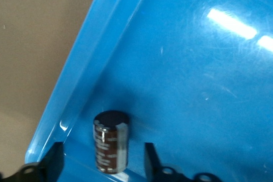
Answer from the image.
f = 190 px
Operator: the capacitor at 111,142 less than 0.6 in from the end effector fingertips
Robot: no
